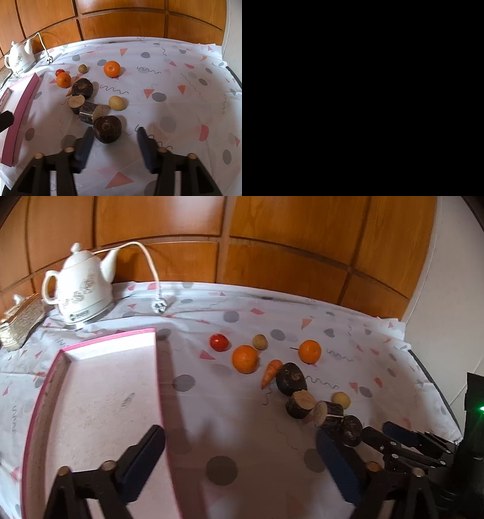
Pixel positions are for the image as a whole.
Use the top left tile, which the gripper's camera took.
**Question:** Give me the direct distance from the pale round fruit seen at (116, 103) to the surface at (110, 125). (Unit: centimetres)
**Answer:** 4.6

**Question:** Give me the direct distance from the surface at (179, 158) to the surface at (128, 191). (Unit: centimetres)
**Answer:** 8.2

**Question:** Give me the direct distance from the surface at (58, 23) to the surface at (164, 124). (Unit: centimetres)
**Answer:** 58.2

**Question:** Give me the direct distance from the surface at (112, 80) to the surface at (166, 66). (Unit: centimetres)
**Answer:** 16.7

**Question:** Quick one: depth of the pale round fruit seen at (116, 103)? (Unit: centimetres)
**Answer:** 18.1

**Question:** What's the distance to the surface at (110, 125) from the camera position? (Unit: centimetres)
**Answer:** 14.6

